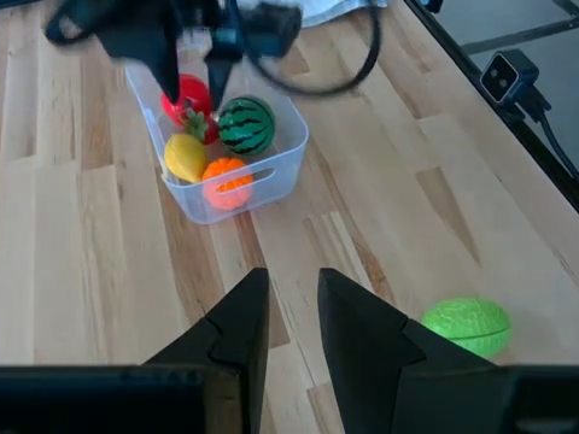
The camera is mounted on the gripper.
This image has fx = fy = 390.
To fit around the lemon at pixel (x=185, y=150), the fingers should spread 43 millimetres.
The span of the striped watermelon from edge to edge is 58 millimetres.
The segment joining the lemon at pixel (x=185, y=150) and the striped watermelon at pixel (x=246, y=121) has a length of 69 millimetres.
